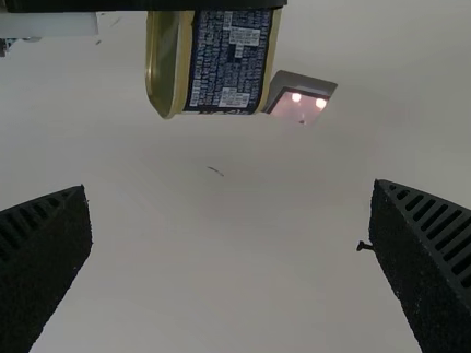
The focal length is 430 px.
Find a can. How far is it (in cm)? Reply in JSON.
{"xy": [208, 57], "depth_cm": 19.7}
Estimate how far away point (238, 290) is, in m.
0.315
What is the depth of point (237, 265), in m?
0.325
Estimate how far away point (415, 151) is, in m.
0.335
